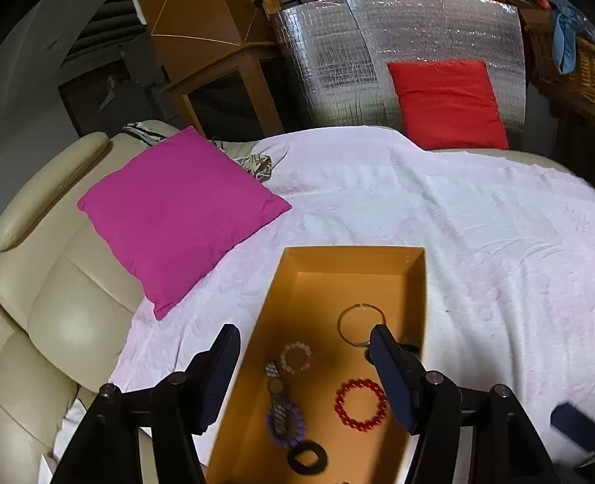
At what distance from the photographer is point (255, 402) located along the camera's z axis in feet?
0.896

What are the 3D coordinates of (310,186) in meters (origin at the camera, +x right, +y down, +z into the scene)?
(0.032, -0.145, 0.641)

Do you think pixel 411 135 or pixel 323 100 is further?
pixel 323 100

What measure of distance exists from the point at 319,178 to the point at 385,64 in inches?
24.76

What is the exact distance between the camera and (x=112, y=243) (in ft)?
1.406

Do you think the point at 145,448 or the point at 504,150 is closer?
the point at 145,448

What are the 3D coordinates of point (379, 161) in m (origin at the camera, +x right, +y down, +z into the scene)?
(0.202, -0.205, 0.583)

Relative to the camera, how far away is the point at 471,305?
10.74 inches

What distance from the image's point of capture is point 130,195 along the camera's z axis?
0.455 meters

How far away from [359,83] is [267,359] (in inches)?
40.29

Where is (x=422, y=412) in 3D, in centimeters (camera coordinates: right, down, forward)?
(4.0, 5.3, 5.9)

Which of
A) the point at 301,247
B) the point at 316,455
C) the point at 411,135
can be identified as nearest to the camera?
the point at 316,455

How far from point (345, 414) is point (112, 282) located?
0.530 metres

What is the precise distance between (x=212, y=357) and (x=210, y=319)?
1.157 feet

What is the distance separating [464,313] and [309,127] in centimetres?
102.0

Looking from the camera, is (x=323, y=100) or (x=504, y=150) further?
(x=323, y=100)

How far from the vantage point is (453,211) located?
1.346 feet

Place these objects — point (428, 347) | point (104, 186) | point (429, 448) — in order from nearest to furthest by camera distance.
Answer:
point (429, 448), point (428, 347), point (104, 186)

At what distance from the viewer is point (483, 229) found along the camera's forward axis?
1.158 ft

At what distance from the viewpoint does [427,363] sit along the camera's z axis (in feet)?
0.796

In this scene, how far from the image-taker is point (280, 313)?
34.7 cm

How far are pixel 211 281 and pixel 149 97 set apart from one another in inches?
178.07

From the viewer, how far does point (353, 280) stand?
36.0 cm
